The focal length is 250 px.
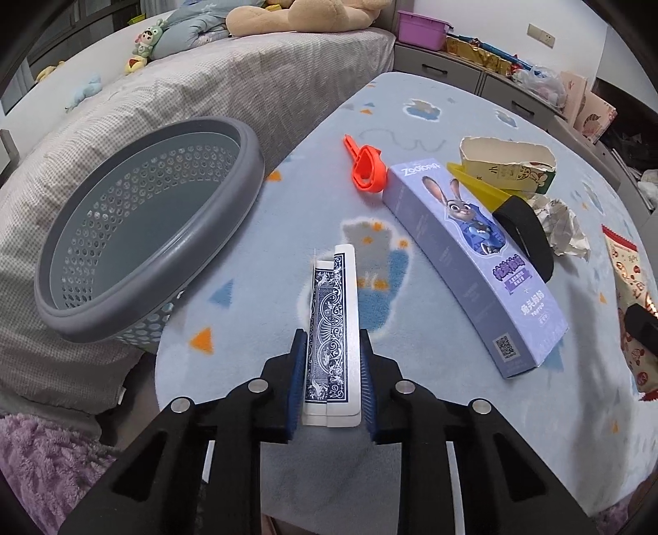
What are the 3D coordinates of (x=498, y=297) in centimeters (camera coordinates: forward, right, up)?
(10.6, 8.4, -0.8)

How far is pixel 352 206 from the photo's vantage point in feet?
0.569

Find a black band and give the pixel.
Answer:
(529,237)

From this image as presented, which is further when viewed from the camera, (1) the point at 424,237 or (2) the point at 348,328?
(1) the point at 424,237

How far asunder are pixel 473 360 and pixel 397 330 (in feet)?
0.160

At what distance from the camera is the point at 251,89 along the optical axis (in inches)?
16.34

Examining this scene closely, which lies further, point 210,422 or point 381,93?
point 381,93

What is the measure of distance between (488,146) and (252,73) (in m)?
0.509

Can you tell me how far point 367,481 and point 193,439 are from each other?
84 millimetres

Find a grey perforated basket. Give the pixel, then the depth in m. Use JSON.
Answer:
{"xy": [136, 243], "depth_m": 0.284}

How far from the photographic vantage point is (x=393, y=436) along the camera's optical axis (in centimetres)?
6.4

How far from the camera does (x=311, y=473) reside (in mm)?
94

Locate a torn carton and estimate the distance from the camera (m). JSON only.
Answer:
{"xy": [506, 169], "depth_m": 0.146}

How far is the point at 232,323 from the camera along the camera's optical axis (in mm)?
130

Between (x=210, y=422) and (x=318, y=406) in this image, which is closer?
(x=210, y=422)

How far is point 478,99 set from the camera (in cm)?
36.4

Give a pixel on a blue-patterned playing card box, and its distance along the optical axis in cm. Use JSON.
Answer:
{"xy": [332, 313], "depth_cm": 12.6}

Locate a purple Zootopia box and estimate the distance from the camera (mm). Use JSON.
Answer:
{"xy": [473, 255], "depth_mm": 118}

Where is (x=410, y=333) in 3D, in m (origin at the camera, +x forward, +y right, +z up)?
(0.130, 0.043, -0.029)

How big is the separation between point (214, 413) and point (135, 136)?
1.404 feet

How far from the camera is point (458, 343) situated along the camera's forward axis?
126 millimetres

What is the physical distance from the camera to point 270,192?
0.179 metres
